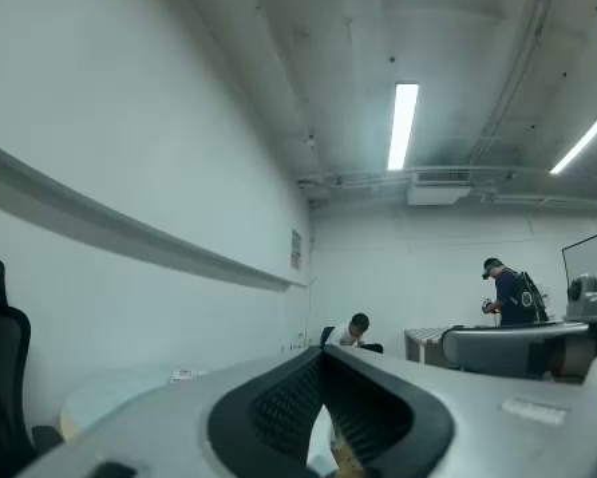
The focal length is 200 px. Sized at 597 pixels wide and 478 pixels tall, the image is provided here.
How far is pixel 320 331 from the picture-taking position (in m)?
3.11

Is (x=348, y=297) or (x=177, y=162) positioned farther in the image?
(x=348, y=297)

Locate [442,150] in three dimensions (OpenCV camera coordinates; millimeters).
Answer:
(2111, -1354, 2476)

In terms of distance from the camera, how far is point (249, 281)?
2032 millimetres

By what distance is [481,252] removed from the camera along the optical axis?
2760mm

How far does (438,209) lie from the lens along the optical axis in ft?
10.52

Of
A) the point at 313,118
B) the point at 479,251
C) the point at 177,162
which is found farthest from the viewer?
the point at 479,251

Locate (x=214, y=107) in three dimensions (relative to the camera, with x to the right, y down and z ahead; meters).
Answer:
(-0.651, -1.014, 1.370)

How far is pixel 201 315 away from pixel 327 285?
2.35m

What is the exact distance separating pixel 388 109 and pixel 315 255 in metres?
2.53

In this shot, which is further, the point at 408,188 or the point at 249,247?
the point at 408,188

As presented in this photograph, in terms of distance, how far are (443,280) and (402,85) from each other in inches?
115.44

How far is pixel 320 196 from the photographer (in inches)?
142.71

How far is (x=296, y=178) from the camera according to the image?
312.5cm

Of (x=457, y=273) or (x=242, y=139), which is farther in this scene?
(x=457, y=273)

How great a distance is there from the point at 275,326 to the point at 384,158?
2.87 metres

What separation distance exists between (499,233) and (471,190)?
3.684ft

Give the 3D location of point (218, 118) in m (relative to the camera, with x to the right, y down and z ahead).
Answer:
(-0.632, -0.951, 1.430)

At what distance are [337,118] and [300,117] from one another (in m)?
0.60

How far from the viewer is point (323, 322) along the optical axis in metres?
3.16

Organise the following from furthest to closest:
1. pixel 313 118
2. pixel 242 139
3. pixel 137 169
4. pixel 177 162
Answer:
pixel 313 118 > pixel 242 139 > pixel 177 162 > pixel 137 169

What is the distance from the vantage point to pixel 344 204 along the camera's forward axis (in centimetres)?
375.6

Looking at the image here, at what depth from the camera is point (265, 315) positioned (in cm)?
226.2
